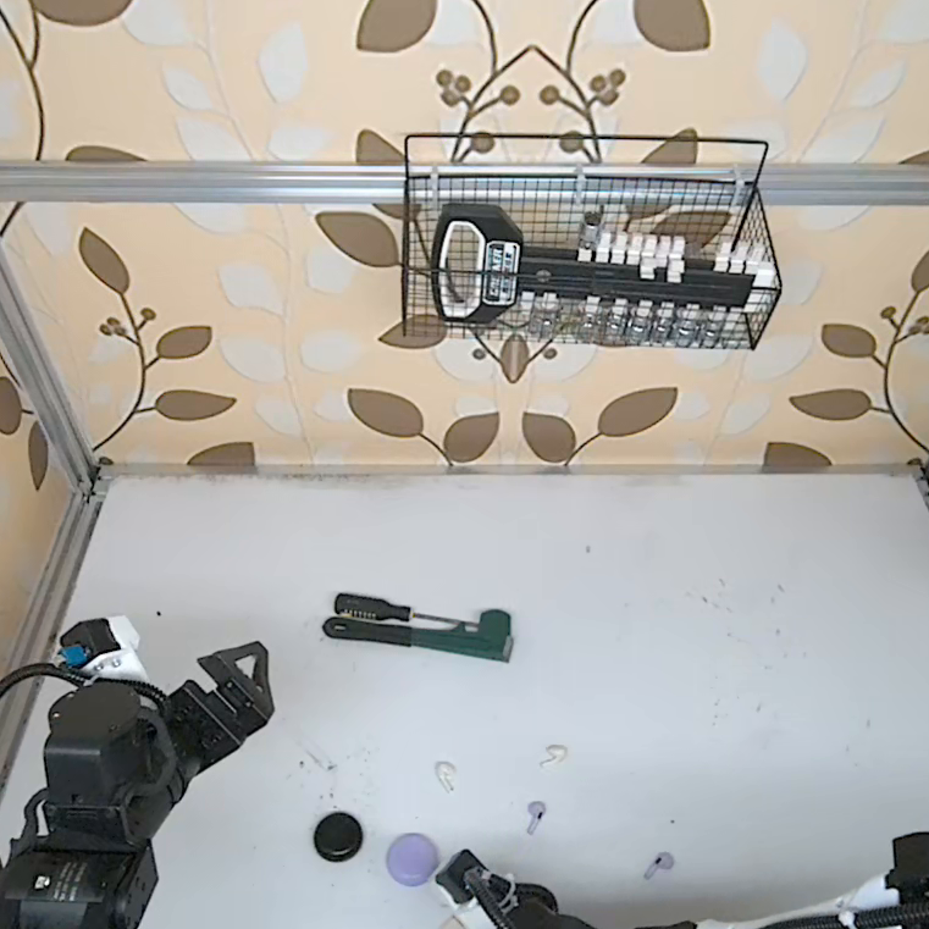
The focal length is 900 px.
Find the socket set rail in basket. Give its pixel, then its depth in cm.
(612, 281), 84.6 cm
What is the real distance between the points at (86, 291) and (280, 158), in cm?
29.3
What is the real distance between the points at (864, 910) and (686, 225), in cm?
71.6
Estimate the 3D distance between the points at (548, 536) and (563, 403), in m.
0.184
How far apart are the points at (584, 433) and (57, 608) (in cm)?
71.6
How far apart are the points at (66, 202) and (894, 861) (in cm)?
98.5
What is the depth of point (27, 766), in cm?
97.0
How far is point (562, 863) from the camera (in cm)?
90.5
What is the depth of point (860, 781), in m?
0.948
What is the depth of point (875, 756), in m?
0.965
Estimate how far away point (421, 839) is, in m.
0.905
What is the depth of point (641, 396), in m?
1.157
